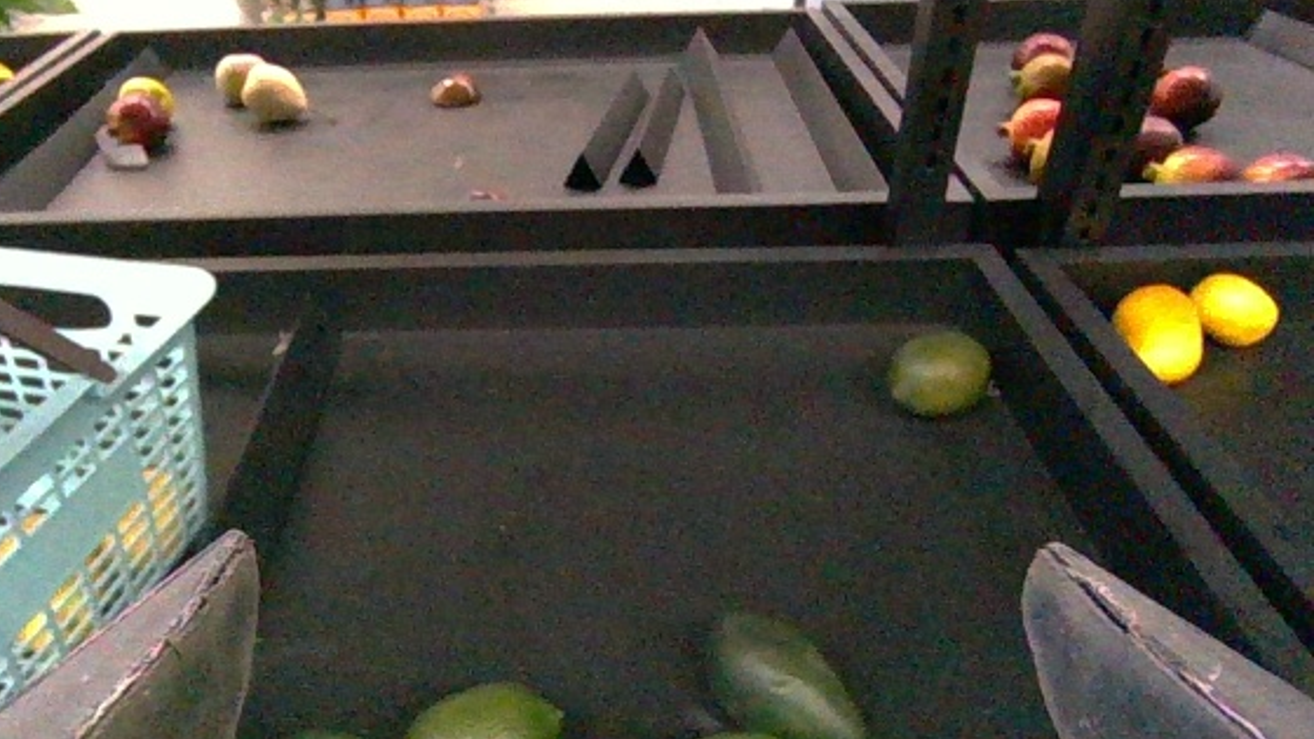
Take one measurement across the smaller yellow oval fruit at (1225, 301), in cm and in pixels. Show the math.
Real size: about 7.1 cm
Edges: (1203, 279), (1263, 338)
Size in pixels = sqrt((1263 - 1203)^2 + (338 - 279)^2) = 84 px
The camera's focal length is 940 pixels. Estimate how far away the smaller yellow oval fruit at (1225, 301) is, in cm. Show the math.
Depth = focal length * real size / size in pixels = 940 * 7.1 / 84 = 79.5 cm
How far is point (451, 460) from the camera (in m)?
0.749
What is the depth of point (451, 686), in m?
0.563
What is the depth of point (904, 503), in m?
0.698
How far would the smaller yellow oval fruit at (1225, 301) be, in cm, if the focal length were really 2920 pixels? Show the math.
Depth = focal length * real size / size in pixels = 2920 * 7.1 / 84 = 246.8 cm
